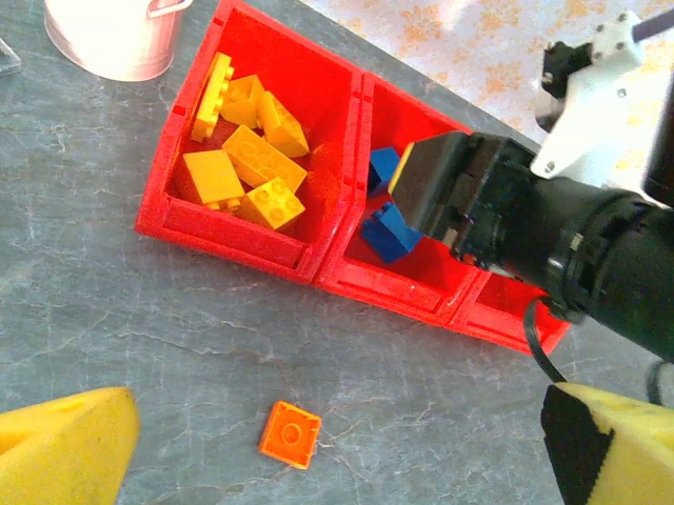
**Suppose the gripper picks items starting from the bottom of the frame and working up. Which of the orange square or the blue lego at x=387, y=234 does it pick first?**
the orange square

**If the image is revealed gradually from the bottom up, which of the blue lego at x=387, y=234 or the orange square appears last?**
the blue lego

